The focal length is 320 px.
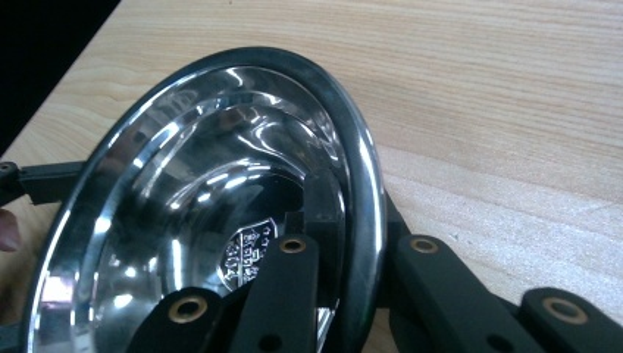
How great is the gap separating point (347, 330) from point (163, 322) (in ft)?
0.122

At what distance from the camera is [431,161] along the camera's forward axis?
11.9 centimetres

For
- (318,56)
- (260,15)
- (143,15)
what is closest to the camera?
(318,56)

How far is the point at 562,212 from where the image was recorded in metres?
0.095

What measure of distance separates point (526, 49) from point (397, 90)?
1.95 inches

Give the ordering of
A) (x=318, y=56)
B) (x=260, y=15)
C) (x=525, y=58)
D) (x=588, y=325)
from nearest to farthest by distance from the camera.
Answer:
(x=588, y=325) < (x=525, y=58) < (x=318, y=56) < (x=260, y=15)

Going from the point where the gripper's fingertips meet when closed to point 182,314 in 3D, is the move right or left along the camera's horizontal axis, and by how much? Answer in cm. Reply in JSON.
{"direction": "left", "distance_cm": 3.2}

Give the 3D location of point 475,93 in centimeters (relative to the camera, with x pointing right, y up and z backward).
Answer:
(6.3, 3.2, -12.3)

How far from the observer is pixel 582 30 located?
11.5 cm

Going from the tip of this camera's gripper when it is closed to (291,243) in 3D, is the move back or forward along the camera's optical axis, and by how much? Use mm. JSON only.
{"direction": "back", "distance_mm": 38}

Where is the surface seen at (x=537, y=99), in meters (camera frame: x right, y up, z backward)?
(0.080, 0.027, -0.112)

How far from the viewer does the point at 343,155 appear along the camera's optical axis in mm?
84

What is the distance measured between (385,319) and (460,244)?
0.035 metres

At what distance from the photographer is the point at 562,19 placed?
0.394 feet

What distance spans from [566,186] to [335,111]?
75mm

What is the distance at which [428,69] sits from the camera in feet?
0.447

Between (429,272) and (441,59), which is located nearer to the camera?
(429,272)

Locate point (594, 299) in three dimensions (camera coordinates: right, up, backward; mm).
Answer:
(75, -32, -84)

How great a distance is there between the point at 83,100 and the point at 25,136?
81mm

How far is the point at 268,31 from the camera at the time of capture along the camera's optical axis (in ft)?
0.651

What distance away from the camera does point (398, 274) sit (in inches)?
2.74

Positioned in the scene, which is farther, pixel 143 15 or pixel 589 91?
pixel 143 15

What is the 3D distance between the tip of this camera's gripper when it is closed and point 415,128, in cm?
4.4

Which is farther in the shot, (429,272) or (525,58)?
(525,58)

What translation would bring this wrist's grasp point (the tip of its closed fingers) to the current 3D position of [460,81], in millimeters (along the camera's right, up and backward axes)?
(51, 44, -15)

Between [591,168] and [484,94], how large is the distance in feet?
0.139

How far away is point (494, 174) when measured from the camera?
0.352ft
